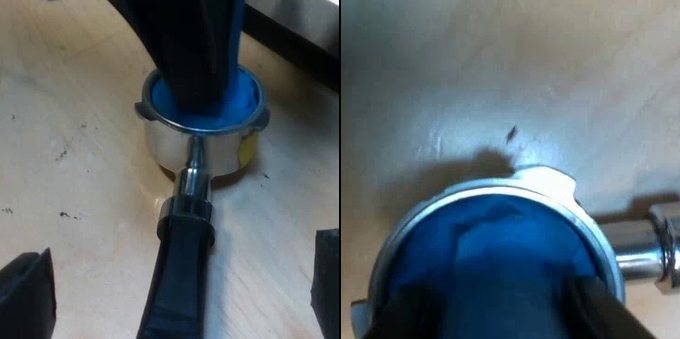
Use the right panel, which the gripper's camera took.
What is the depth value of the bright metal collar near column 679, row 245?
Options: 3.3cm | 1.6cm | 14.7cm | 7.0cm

14.7cm

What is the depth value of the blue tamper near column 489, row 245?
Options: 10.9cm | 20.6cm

10.9cm

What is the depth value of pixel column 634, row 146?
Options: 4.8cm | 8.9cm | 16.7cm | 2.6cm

16.7cm

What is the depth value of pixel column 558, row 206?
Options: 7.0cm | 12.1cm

12.1cm

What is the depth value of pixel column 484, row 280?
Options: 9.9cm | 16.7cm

9.9cm

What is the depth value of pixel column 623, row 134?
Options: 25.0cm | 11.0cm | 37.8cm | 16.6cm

16.6cm

